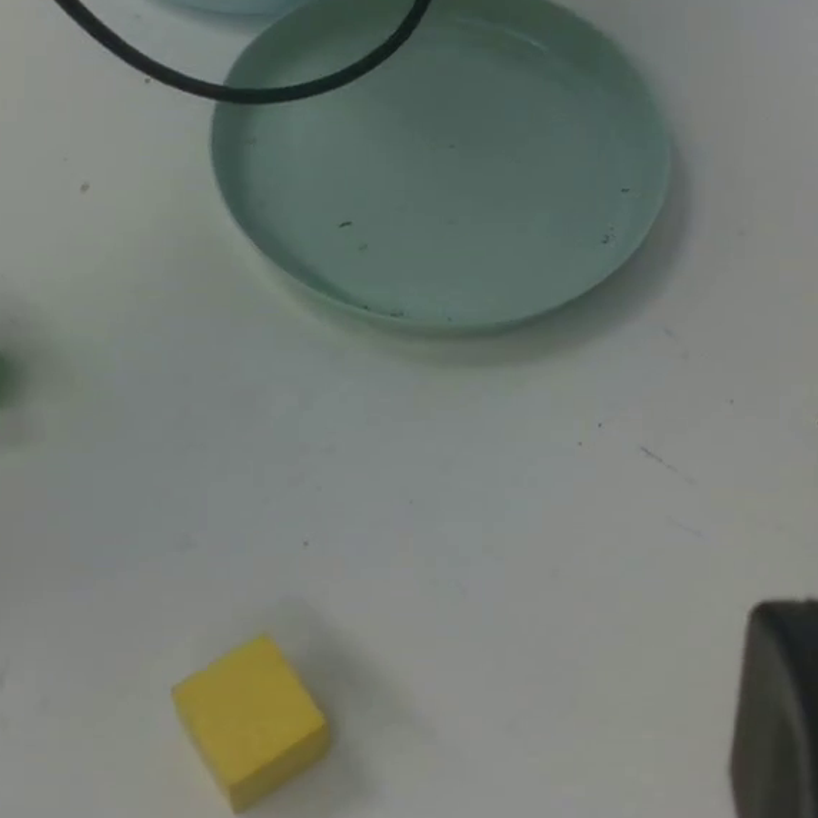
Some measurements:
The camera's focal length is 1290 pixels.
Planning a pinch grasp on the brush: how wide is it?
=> I don't see any brush in this image.
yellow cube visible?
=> Yep.
